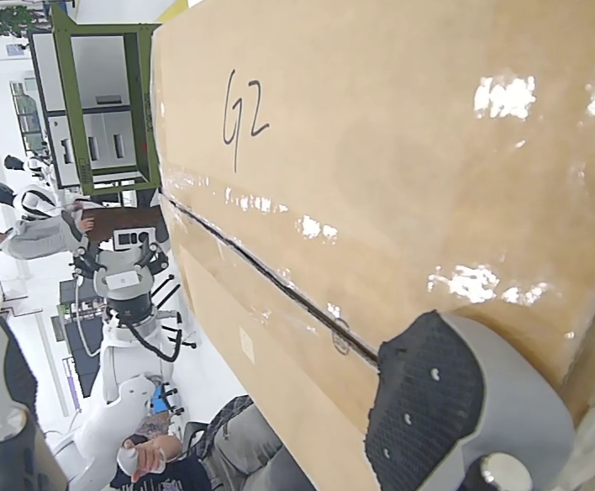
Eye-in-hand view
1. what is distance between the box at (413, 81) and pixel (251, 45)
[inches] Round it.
3
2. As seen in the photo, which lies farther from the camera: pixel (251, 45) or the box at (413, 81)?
pixel (251, 45)
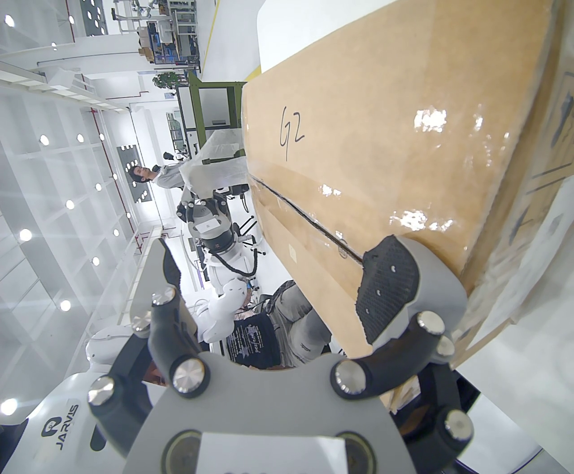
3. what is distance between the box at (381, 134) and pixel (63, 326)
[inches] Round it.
246
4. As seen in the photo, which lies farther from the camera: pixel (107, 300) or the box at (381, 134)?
pixel (107, 300)
